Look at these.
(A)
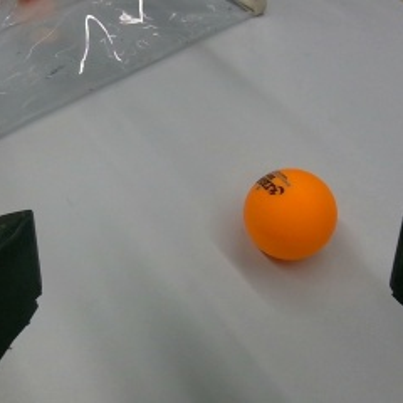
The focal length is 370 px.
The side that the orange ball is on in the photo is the right.
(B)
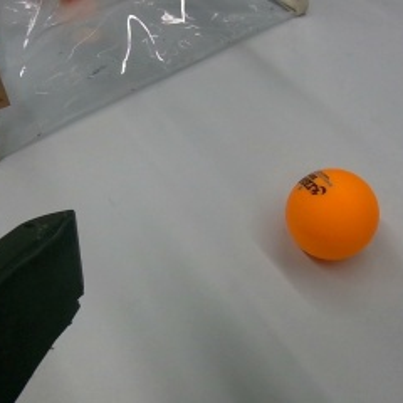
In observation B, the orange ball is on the right.
